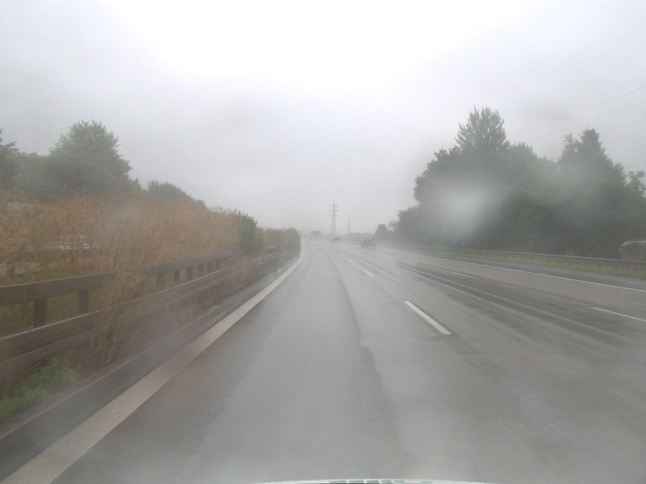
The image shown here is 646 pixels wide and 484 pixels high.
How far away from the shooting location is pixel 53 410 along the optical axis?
5698 millimetres

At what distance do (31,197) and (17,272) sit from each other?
3.70 ft

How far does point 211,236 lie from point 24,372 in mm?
10499

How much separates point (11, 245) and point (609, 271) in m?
31.1

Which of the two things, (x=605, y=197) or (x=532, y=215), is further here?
(x=532, y=215)

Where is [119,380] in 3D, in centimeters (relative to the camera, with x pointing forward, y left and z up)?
(682, 210, -137)

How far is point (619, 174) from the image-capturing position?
5702 centimetres

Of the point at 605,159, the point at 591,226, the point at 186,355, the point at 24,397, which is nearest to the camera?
the point at 24,397

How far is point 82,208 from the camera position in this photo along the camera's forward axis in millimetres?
11641

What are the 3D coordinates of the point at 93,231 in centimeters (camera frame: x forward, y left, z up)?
(1288, 447, 19)

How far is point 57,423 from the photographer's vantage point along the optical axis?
18.2 feet

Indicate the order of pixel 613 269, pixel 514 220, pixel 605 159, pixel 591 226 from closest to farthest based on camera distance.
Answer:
1. pixel 613 269
2. pixel 591 226
3. pixel 605 159
4. pixel 514 220

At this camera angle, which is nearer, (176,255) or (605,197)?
(176,255)

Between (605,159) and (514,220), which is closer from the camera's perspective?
(605,159)

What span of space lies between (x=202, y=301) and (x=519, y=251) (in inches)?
2065

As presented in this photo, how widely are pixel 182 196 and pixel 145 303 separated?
8.83 metres

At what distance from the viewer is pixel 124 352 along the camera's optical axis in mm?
7833

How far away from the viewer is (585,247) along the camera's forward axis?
188ft

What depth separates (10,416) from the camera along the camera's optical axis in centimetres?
500

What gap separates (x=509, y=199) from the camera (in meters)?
65.0

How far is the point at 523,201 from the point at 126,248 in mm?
54201

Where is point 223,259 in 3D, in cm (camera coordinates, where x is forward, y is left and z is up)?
(2098, 318, -54)

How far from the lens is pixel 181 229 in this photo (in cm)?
1384
